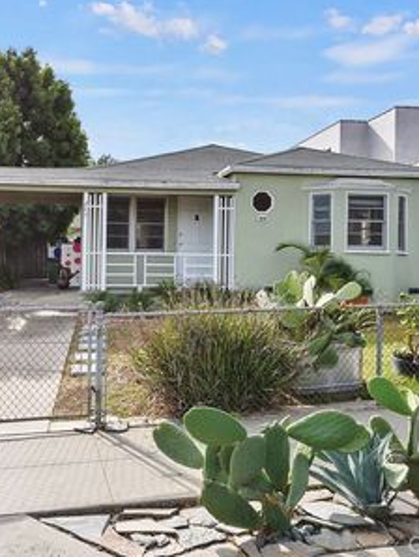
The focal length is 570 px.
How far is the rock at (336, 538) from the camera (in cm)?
335.6
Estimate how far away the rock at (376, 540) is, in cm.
338.7
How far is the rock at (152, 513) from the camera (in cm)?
370.3
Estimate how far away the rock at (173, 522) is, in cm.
359.8
